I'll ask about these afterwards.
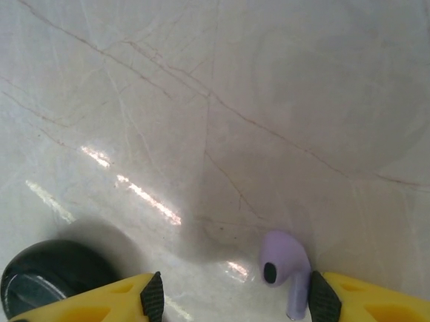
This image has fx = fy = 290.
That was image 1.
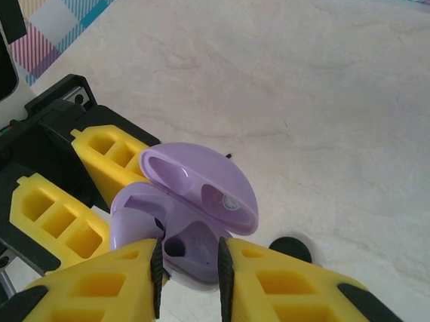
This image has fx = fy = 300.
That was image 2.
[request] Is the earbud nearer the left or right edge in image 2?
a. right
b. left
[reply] b
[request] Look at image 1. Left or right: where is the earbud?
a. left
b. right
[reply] b
